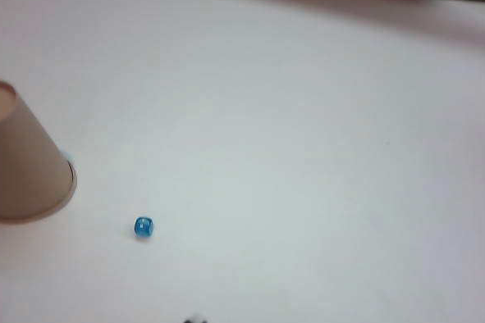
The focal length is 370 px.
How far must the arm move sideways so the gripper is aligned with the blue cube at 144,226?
Just about 0.060 m to the left.
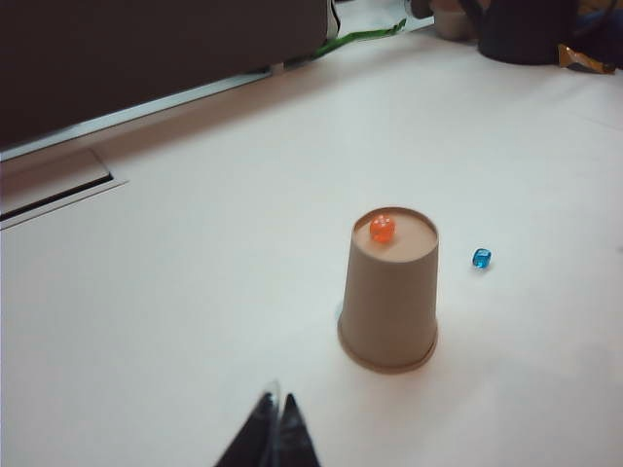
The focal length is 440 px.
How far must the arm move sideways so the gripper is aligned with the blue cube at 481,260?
Just about 0.141 m to the right.
